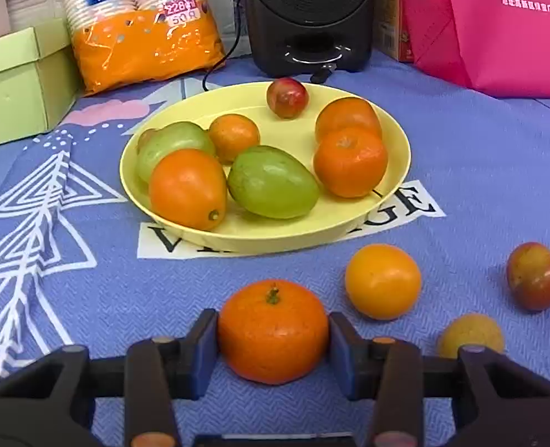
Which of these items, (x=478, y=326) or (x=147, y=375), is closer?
(x=147, y=375)

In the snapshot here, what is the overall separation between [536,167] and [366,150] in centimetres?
14.7

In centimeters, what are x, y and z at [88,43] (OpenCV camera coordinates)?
(-17.7, -17.0, 33.6)

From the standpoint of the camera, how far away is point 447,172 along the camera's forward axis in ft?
0.82

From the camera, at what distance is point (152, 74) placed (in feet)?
1.21

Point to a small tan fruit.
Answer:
(471, 335)

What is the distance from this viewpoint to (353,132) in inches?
8.75

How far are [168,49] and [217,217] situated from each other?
0.24 meters

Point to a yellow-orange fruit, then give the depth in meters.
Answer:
[382,281], 0.160 meters

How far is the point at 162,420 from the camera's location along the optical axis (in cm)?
6.6

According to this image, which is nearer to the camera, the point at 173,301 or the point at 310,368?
the point at 310,368

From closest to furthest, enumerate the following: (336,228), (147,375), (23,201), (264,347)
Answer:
(147,375) → (264,347) → (336,228) → (23,201)

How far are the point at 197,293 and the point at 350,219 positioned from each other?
0.263ft

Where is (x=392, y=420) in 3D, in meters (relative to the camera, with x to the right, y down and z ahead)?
(0.021, 0.035, 0.065)

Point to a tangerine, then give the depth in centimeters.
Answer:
(273,331), 13.2 centimeters

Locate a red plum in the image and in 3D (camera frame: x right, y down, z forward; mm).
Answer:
(536,277), at (115, 24, 154)

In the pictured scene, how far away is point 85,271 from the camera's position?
189 millimetres

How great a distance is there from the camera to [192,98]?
0.31 m

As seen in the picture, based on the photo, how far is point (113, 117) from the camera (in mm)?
328

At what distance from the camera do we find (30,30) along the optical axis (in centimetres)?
26.1

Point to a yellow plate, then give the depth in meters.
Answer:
[396,145], 0.252 meters
